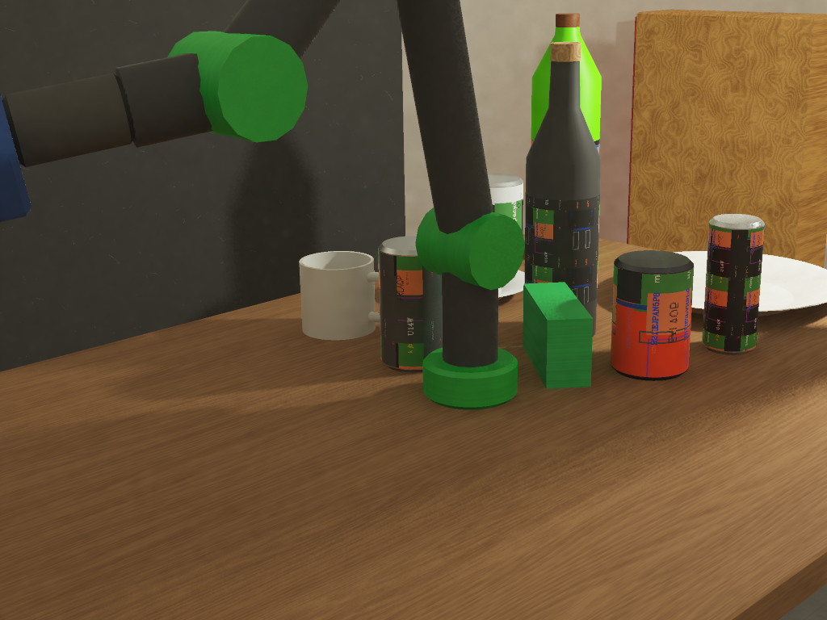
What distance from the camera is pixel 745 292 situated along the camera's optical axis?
1159mm

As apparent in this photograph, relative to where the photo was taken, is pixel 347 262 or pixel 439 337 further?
pixel 347 262

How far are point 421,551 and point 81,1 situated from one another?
0.969 meters

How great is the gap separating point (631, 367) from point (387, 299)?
241 millimetres

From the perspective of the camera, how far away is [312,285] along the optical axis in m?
1.237

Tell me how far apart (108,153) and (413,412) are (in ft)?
2.325

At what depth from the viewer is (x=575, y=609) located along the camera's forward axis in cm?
73.5

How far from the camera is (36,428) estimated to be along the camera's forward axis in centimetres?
103.0

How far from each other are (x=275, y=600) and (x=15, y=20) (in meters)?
0.949

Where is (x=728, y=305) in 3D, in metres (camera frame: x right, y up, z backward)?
(0.309, 0.004, -1.164)

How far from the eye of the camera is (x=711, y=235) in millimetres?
1163

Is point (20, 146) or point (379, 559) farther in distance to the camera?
point (379, 559)

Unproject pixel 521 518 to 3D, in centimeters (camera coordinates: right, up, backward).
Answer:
(7.8, -15.0, -85.3)

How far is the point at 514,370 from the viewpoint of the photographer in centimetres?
106.6

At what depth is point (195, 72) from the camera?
73.6 cm

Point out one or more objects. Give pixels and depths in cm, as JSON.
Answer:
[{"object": "bottle", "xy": [564, 188], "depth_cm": 117.9}]

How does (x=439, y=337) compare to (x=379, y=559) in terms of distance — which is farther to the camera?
(x=439, y=337)

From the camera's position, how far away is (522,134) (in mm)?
3947
